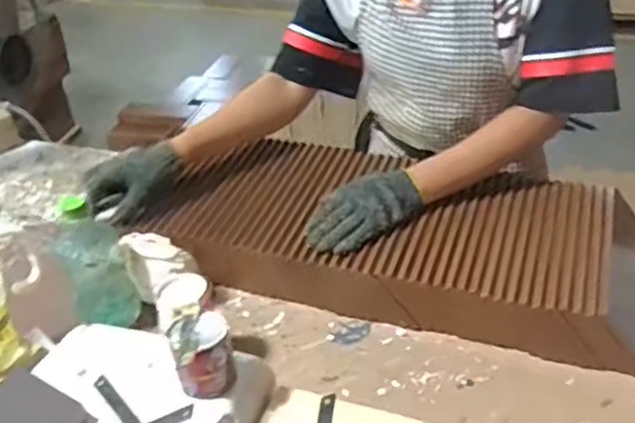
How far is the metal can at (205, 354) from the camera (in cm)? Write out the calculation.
Endpoints: (191, 317), (214, 398)
Actual size ≈ 9.1 cm
Apparent size = √((214 − 191)² + (398 − 317)²) = 84 px
Focal length ≈ 660 px
Depth = focal length × actual size ÷ apparent size = 660 × 9.1 ÷ 84 = 71.5 cm
